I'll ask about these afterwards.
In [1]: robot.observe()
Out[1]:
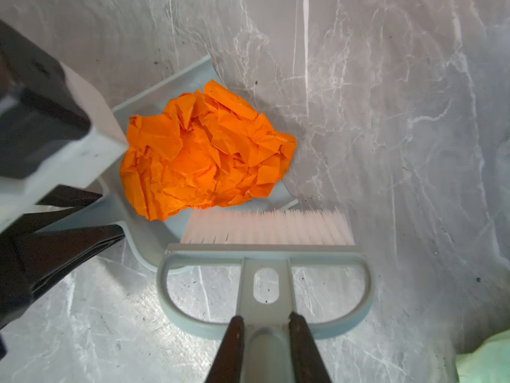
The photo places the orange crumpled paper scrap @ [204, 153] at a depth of 180 mm.
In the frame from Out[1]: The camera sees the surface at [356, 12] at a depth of 207 mm.
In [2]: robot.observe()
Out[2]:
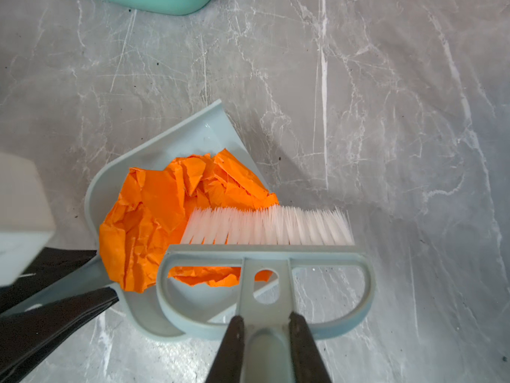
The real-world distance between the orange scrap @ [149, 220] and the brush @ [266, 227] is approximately 75 mm.
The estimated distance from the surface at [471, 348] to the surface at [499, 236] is 85 mm.
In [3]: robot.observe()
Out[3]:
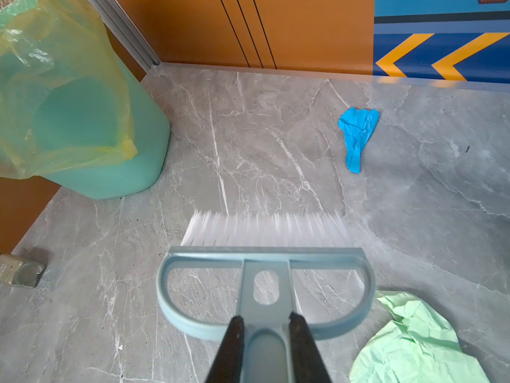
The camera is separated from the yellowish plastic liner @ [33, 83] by 261 mm.
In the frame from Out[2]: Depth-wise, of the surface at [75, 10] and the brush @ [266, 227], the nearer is the brush @ [266, 227].
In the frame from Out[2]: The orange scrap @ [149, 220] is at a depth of 165 mm.
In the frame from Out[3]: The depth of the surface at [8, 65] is 260 mm.
